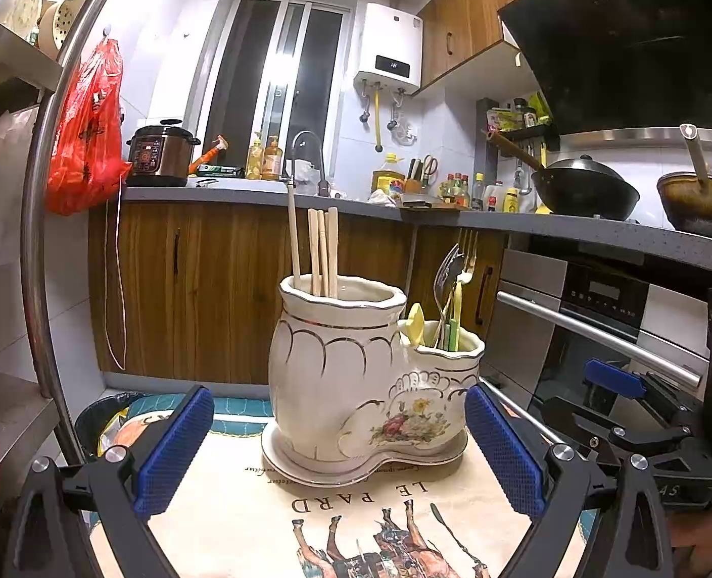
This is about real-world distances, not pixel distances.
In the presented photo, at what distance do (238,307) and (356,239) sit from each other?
0.475 metres

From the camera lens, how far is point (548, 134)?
40.43 inches

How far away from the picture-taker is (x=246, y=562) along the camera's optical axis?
123 mm

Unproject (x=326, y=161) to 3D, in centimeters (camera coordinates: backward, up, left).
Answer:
(-162.8, 71.3, 15.8)

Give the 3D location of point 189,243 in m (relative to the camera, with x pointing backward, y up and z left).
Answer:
(-0.922, 0.159, 0.549)

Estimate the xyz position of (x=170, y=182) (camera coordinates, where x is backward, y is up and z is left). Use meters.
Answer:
(-0.977, 0.414, 0.694)

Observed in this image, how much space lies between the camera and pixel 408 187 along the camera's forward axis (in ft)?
4.952

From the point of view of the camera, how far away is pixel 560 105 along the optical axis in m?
0.855

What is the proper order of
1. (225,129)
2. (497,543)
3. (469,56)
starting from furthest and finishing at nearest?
(225,129), (469,56), (497,543)

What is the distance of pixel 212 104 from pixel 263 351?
4.629 ft

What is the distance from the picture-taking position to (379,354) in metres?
0.185

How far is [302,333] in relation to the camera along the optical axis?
0.593 feet

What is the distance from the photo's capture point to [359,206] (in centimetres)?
104.1

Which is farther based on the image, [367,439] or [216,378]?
[216,378]

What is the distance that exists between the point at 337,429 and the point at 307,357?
51mm

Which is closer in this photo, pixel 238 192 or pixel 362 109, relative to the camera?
pixel 238 192

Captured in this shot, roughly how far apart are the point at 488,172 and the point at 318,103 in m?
1.041

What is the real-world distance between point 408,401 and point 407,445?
0.170 feet

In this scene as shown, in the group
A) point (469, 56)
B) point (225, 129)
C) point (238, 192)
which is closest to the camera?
point (238, 192)

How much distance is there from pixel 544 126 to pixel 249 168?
1412 mm

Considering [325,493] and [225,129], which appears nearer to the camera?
[325,493]

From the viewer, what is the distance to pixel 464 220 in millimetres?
817

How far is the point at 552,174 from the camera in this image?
668 mm
